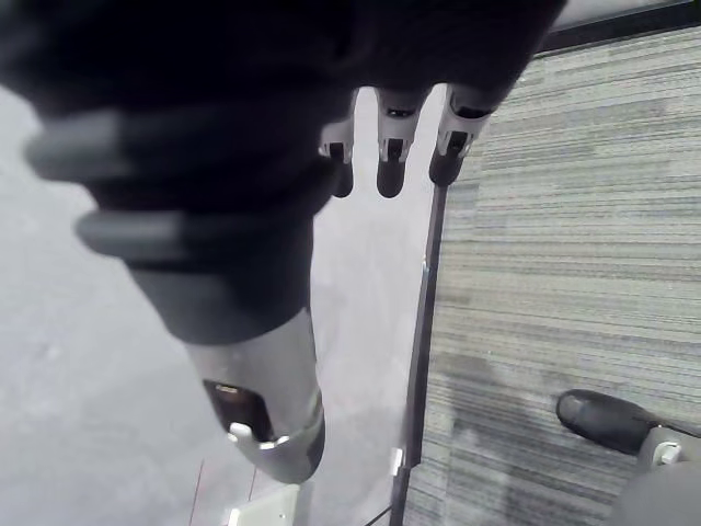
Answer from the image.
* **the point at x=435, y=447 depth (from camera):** 0.588 meters.
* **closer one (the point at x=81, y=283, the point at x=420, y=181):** The point at x=81, y=283.
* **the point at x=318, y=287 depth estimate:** 0.361 meters.
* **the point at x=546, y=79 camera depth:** 0.672 meters.
